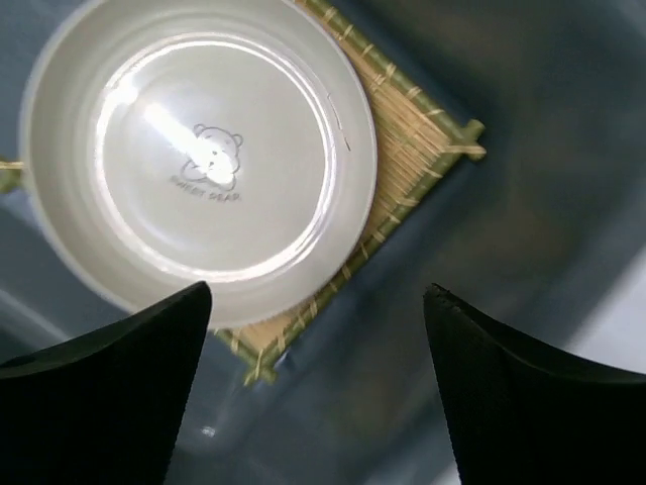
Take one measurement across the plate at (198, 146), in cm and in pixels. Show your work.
Physical size ≈ 20.2 cm
Edges: (25, 164), (375, 164)
Size in the image = 375 − 25 = 350 px
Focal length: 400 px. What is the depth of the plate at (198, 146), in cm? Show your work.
Distance = focal length × physical size ÷ size in the image = 400 × 20.2 ÷ 350 = 23.1 cm
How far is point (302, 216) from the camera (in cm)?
25.1
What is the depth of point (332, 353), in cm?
26.1
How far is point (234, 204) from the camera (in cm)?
25.5
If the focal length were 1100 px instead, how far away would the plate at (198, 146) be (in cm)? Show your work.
Distance = focal length × physical size ÷ size in the image = 1100 × 20.2 ÷ 350 = 63.5 cm
